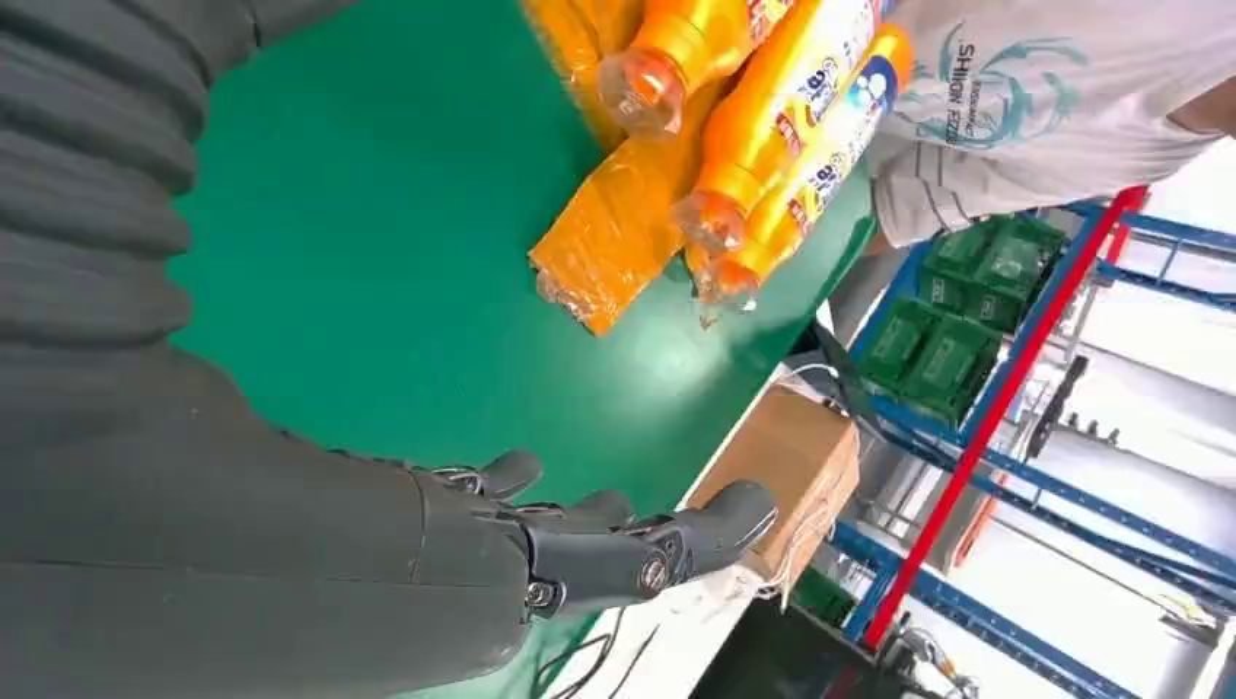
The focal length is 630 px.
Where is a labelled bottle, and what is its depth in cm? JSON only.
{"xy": [732, 273], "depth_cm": 56.9}
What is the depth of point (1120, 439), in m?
4.688
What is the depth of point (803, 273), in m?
0.778
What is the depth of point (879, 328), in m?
2.528
